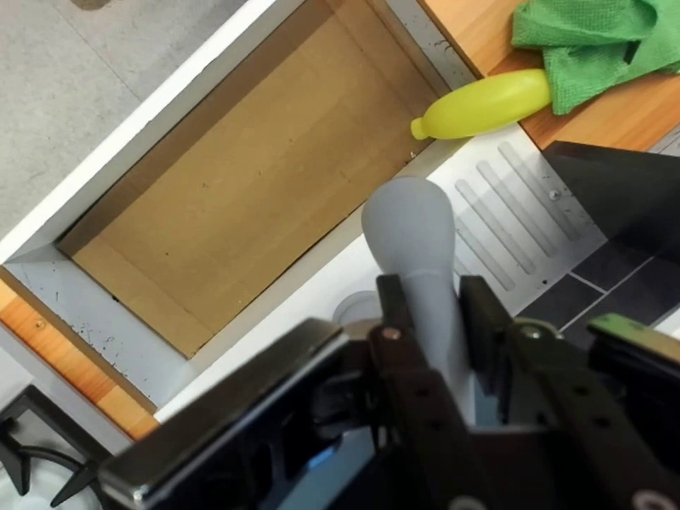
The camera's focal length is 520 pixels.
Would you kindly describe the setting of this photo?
It looks like a toy or mock kitchen with wooden counters, seen from above.
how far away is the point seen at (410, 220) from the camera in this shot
~18.0 centimeters
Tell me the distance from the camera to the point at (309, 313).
~37.7 centimeters
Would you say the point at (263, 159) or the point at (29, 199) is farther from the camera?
The point at (29, 199)
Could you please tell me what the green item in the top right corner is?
A green cloth
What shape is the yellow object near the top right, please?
It is a long, rounded shape that narrows to a small tip at one end.
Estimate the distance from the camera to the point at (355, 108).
~43.6 centimeters
